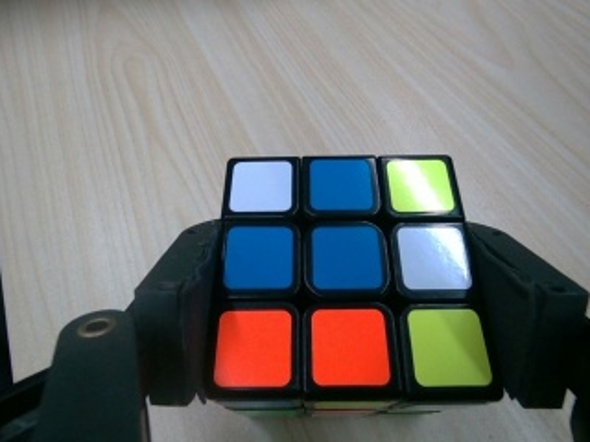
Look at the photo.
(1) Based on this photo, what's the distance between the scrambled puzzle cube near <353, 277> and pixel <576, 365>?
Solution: 0.038 m
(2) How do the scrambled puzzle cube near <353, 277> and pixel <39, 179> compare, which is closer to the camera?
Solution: the scrambled puzzle cube near <353, 277>
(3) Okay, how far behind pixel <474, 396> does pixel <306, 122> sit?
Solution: 0.116 m
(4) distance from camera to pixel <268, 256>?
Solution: 0.077 m
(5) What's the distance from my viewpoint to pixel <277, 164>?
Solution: 0.087 m
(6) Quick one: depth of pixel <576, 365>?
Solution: 0.063 m
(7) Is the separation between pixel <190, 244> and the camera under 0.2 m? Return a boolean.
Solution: true
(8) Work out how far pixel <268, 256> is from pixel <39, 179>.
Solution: 0.141 m
